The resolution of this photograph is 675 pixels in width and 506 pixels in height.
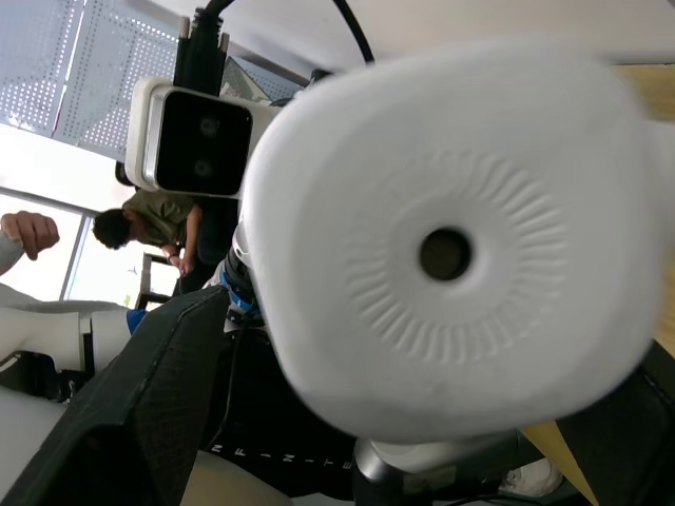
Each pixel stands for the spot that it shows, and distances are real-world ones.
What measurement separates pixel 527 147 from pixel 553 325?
28 mm

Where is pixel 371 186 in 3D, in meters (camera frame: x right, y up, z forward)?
(0.005, 0.010, 0.062)

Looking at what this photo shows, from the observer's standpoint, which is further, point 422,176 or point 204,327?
point 204,327

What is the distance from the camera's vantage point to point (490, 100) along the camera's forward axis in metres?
0.060

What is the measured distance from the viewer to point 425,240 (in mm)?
69

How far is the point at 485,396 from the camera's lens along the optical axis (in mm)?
66

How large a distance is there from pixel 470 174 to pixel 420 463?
0.454 metres

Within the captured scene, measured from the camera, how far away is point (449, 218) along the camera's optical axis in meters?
0.065

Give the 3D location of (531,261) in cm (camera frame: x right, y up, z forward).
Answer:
(3.1, -0.2, 6.5)

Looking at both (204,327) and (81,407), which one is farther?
(204,327)

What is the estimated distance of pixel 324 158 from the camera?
0.060 meters

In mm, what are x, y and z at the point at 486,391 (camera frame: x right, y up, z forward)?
(24, -22, 66)

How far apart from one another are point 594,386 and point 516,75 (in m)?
0.051

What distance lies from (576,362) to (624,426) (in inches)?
0.61

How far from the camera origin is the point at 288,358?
0.216ft

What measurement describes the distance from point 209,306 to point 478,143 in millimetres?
62

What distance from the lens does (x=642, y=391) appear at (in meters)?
0.065

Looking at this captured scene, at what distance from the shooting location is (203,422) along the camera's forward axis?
0.082m

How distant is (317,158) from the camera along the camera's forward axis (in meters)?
0.060

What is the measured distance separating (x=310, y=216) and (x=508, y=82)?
1.39 inches
